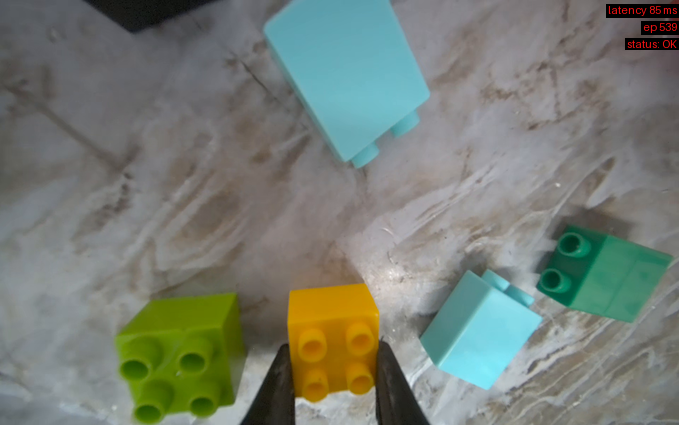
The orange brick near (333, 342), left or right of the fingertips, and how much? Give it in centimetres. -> 0.1cm left
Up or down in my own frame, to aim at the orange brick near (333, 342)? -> Up
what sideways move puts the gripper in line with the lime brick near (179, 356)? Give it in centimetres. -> 4.7cm left
